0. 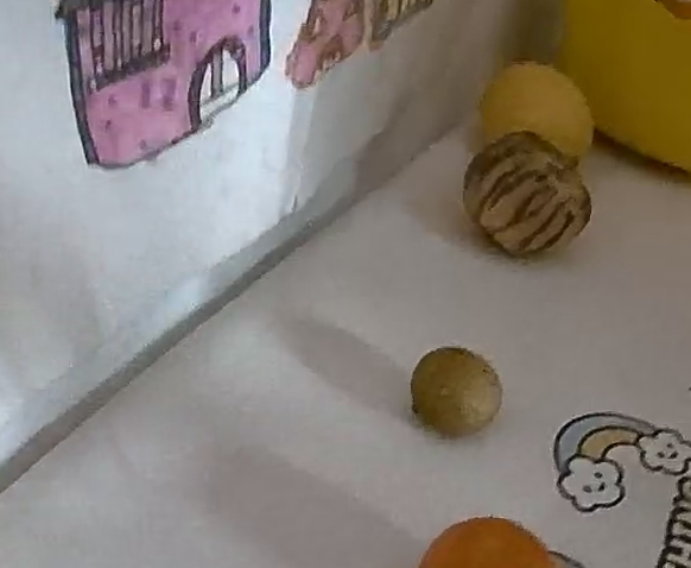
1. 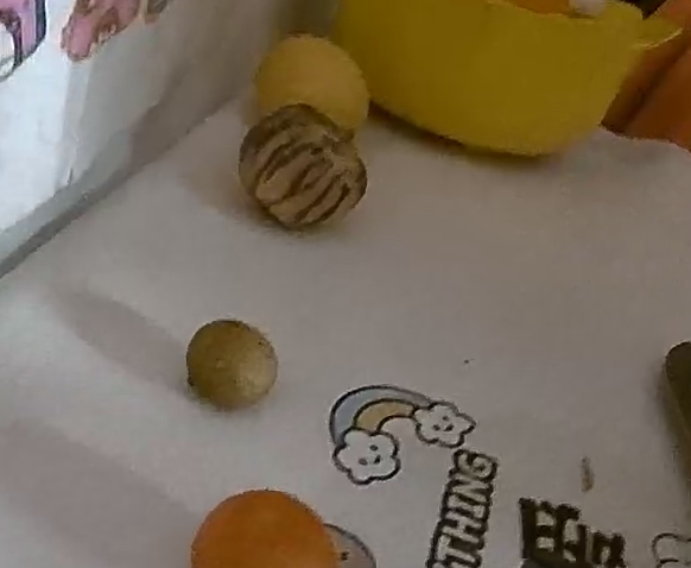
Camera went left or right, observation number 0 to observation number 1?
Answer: right
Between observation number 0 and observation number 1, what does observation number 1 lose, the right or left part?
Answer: left
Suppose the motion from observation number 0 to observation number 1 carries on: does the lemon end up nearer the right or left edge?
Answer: left
